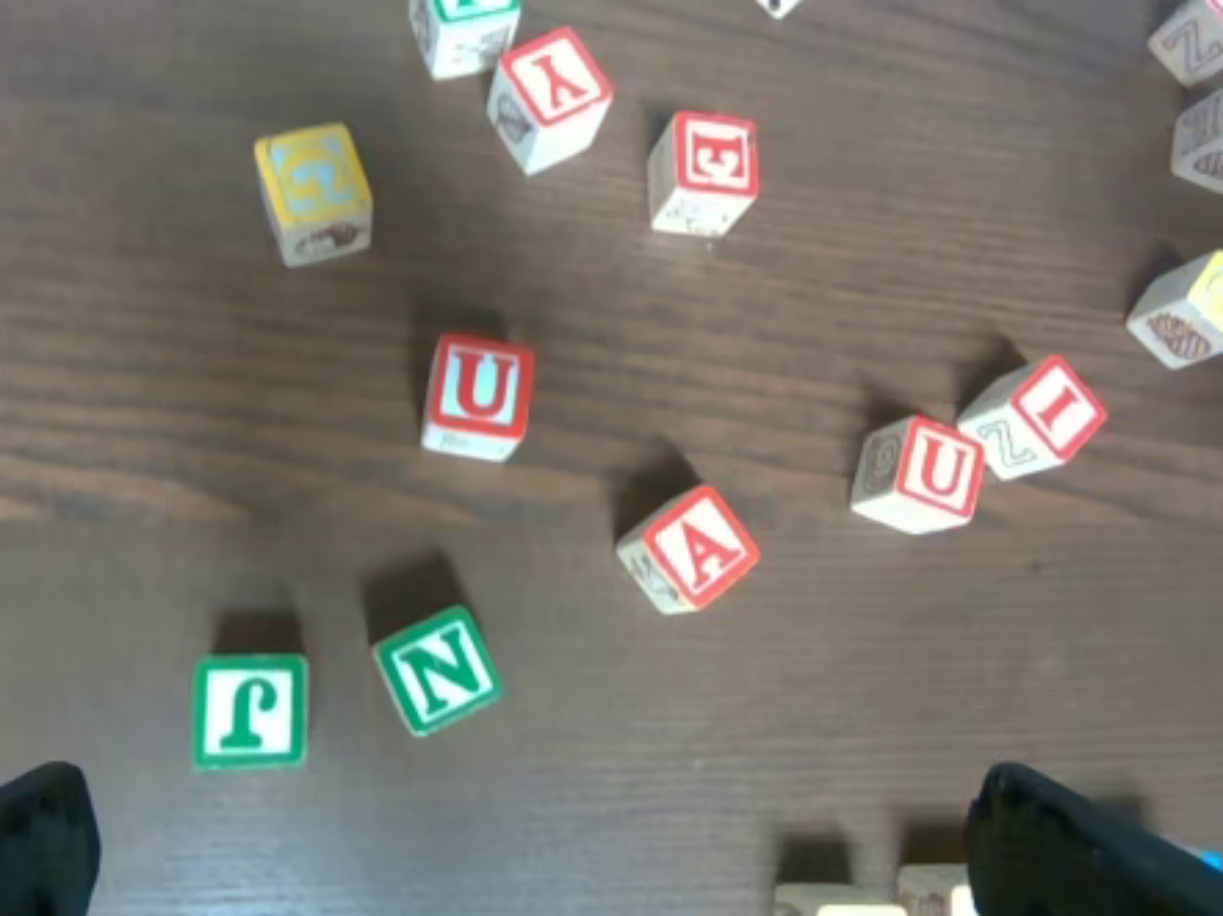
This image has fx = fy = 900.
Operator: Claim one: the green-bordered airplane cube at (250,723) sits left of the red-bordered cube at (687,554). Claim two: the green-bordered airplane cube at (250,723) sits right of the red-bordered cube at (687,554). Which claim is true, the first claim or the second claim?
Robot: The first claim
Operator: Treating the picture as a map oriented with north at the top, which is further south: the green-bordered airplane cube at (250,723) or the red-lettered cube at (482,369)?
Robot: The green-bordered airplane cube
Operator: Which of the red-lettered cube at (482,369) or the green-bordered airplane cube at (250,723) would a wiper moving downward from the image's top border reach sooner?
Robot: The red-lettered cube
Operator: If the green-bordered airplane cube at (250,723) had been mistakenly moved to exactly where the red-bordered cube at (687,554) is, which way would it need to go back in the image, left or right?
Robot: Left
